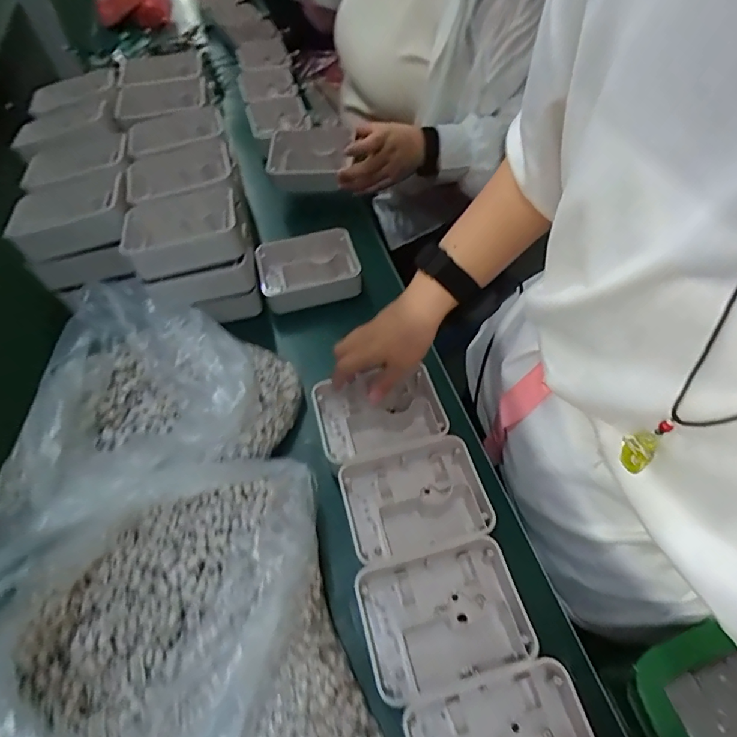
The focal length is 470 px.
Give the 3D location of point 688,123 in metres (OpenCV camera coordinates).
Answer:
(0.114, -0.087, 0.167)

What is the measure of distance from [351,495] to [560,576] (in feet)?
0.675

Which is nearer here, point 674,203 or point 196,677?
point 674,203

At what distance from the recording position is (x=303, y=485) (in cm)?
43.1

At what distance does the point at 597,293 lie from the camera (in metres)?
0.223

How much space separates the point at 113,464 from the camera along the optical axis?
0.398m

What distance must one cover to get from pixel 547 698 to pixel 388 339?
311 millimetres

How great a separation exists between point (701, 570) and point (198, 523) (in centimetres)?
35.5

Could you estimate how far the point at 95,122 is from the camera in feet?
2.102

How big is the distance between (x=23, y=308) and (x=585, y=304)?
3.311ft

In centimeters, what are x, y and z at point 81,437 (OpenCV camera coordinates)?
(-28.1, 6.7, 46.0)

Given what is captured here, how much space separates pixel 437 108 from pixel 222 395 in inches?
22.62

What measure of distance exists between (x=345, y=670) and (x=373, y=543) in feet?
0.358

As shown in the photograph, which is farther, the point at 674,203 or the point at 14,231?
the point at 14,231

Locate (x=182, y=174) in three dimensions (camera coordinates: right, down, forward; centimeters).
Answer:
(-23.5, -24.5, 59.5)

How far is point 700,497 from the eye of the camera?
8.60 inches

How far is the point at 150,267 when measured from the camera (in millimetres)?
518

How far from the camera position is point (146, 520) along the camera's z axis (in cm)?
39.6

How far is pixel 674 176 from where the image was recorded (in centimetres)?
17.4

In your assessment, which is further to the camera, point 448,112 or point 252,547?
point 448,112

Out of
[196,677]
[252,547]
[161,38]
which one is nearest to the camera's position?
[196,677]

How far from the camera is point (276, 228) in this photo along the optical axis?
81.5cm

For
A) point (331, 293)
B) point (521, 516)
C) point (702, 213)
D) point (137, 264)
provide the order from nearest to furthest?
point (702, 213) → point (521, 516) → point (137, 264) → point (331, 293)
